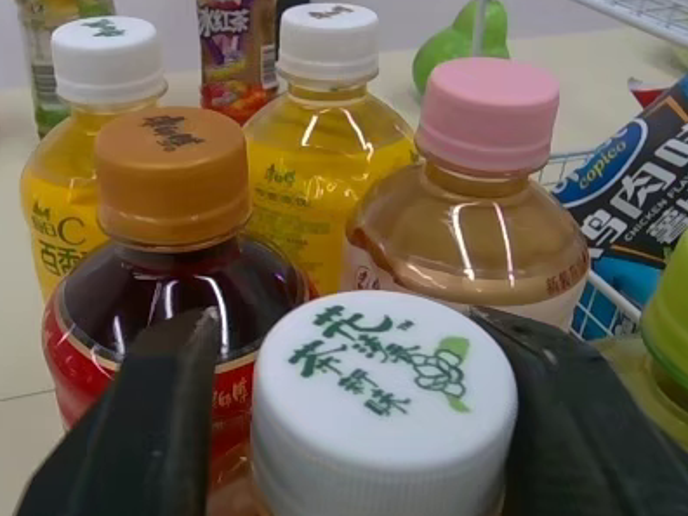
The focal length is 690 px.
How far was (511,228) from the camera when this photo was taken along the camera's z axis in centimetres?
16.1

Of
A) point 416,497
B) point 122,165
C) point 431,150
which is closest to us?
point 416,497

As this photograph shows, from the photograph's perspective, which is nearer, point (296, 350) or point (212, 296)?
point (296, 350)

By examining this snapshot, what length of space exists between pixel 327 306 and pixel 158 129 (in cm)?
6.0

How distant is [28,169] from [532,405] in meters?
0.165

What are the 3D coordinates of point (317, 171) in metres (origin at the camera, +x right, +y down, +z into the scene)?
(-0.008, -0.026, 0.204)

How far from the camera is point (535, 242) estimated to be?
16.2 cm

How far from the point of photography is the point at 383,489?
0.070 metres

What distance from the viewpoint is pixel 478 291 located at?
15.9cm

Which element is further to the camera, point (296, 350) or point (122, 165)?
point (122, 165)

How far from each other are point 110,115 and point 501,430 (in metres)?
0.146

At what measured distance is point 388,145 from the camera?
0.210 meters

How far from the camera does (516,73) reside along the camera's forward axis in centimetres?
15.9

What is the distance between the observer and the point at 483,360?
8.2cm

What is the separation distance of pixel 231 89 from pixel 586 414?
18.00 inches

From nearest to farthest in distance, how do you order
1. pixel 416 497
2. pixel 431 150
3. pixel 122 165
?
pixel 416 497 < pixel 122 165 < pixel 431 150

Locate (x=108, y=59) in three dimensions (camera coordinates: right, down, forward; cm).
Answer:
(-6.1, -5.1, 17.3)

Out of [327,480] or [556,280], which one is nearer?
[327,480]

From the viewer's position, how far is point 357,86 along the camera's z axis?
0.206 meters

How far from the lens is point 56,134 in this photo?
0.192 m

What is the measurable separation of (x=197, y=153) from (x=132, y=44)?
2.80 inches

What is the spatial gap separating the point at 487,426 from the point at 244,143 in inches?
2.97

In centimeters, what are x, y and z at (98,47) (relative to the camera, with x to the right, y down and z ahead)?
(-6.4, -5.4, 17.2)
